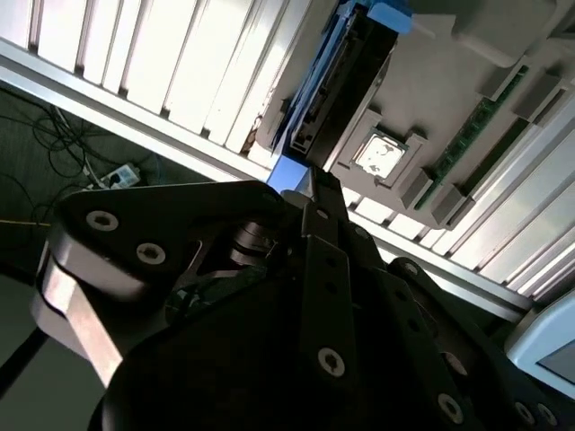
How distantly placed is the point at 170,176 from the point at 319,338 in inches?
51.57

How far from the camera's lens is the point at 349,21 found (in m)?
0.15

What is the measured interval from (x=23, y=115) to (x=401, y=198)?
4.506ft

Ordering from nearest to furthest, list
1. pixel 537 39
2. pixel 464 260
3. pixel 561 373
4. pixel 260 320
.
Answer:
pixel 260 320, pixel 537 39, pixel 464 260, pixel 561 373

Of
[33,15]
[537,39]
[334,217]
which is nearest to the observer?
[334,217]

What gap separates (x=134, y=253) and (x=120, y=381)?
0.03 metres

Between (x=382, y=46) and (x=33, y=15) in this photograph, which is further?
(x=33, y=15)

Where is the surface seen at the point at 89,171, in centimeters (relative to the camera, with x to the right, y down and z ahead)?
(-71.9, -15.6, 128.8)

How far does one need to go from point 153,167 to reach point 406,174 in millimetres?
1137

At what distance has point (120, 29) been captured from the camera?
289 mm

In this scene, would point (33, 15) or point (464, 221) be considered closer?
point (33, 15)

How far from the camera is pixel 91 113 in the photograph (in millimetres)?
324

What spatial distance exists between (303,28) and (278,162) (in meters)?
0.16

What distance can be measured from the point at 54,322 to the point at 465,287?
41.5 centimetres

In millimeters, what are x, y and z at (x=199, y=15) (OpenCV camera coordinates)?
(-69, -158, 281)

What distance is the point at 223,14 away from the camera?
0.917ft

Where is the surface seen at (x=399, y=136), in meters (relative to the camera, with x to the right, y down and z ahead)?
(0.099, -0.068, 0.310)

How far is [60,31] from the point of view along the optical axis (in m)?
0.29

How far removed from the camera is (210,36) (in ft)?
0.94

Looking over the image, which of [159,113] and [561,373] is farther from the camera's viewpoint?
[561,373]

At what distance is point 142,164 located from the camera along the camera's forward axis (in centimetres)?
127.7

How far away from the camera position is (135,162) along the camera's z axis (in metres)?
1.27

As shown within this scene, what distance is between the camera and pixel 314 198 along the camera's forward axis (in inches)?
5.40
